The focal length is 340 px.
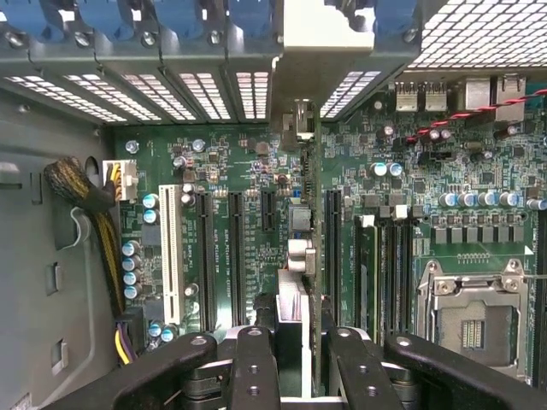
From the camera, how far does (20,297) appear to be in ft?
0.446

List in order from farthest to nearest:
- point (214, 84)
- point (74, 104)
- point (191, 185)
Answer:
point (191, 185) → point (74, 104) → point (214, 84)

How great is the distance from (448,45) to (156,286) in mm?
208

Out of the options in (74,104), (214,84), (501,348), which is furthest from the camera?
(501,348)

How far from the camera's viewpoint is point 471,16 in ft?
0.405

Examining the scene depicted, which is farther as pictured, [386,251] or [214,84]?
[386,251]

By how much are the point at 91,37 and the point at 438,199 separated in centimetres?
20.6

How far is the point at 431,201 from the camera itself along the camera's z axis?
0.219 m

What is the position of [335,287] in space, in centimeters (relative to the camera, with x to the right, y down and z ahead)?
(4.0, 5.0, 21.6)

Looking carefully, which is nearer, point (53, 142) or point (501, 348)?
point (53, 142)

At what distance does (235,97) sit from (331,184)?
91 millimetres

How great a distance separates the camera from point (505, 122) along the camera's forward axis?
19.6cm

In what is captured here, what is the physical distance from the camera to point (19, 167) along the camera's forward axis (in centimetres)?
13.6

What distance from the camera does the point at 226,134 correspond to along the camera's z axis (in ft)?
0.697

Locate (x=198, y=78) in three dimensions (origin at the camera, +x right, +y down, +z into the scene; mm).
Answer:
(-27, -48, 124)

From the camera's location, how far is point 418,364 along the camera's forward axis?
9.2 centimetres

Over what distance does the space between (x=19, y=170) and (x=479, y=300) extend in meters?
0.266

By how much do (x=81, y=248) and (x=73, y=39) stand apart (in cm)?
11.6

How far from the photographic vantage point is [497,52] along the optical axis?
159 millimetres

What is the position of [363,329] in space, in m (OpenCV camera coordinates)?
(0.059, 0.078, 0.219)

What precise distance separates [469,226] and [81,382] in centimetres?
24.8

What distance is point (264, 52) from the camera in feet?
0.346

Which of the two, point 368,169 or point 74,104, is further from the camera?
point 368,169
